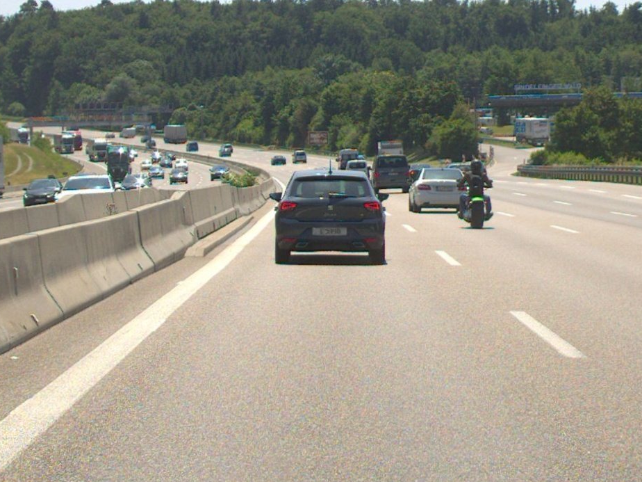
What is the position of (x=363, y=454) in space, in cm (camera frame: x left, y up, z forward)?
(-22, -109, 1229)

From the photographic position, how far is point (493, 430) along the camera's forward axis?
13476mm

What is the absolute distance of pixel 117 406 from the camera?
14.6 metres

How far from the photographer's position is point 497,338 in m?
20.7

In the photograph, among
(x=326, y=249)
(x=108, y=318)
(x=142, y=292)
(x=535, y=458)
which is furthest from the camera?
(x=326, y=249)

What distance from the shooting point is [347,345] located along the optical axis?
64.5ft

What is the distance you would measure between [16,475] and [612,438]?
3543mm

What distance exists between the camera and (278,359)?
18189 mm

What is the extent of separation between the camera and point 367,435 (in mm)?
13231

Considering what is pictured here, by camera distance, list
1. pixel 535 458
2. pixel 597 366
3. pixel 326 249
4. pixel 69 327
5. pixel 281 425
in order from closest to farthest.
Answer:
pixel 535 458, pixel 281 425, pixel 597 366, pixel 69 327, pixel 326 249

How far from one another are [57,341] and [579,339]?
176 inches

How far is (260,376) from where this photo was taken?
16.7 m

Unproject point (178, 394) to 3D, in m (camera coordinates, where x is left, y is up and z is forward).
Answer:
(0.92, -0.98, 15.39)

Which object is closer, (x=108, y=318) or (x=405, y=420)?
(x=405, y=420)

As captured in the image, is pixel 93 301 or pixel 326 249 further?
pixel 326 249

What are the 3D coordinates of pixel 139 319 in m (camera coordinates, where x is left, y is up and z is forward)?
(1.72, -0.73, 22.56)

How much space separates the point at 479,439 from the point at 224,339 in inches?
282

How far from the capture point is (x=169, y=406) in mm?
14581

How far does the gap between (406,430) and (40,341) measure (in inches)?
254

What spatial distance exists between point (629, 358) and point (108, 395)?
4958mm

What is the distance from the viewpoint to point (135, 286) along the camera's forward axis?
27.3 m

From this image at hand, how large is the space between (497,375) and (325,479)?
5651 millimetres

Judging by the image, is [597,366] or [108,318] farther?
[108,318]
